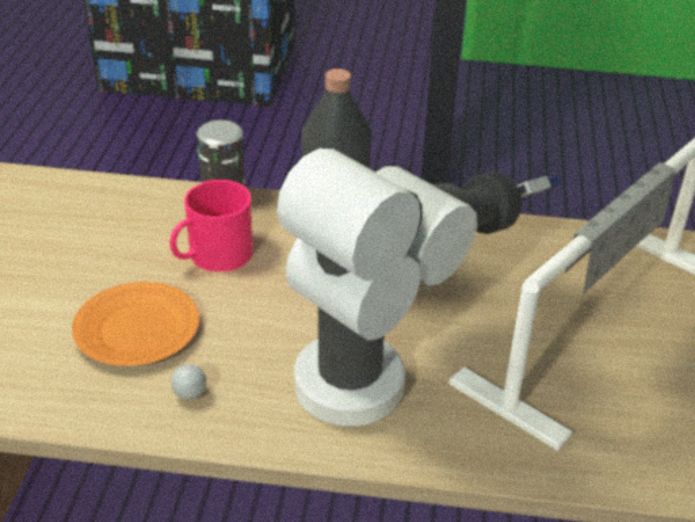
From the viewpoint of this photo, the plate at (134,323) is 4.2 ft away.
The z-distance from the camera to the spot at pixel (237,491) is 6.3 ft.
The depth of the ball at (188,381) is 3.8 ft.
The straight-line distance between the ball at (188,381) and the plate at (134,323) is 0.5 ft.
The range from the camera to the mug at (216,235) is 4.4 ft.
